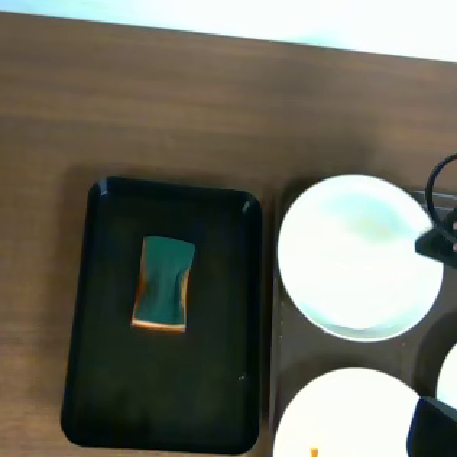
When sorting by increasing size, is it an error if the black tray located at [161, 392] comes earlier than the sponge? yes
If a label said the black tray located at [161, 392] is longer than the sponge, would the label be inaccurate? no
